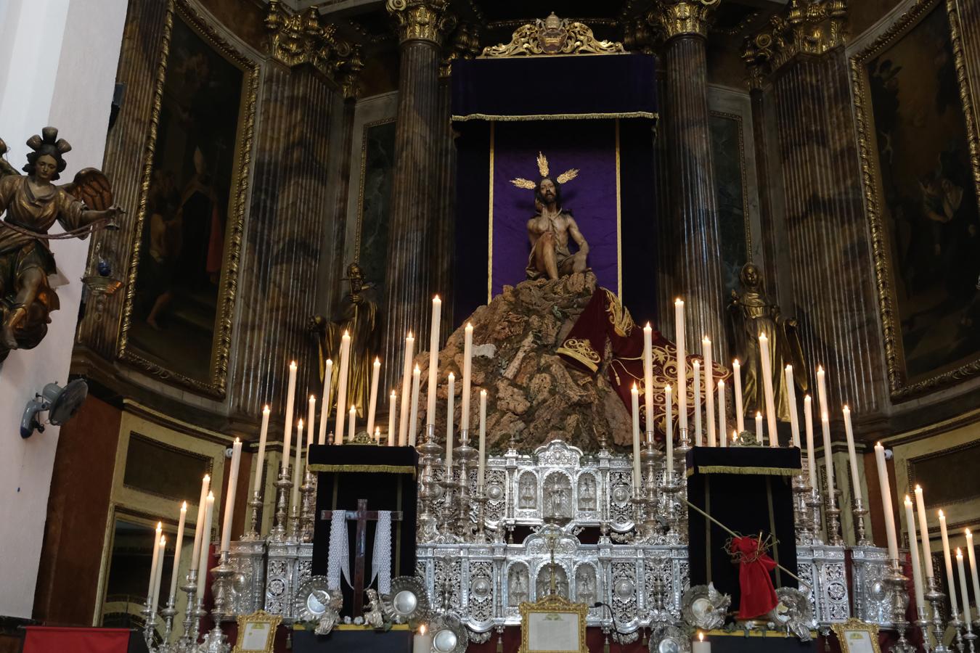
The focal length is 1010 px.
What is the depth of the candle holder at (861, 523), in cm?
588.7
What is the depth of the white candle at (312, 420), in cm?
656.8
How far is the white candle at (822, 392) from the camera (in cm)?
631.2
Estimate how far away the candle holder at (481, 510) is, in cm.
590.6
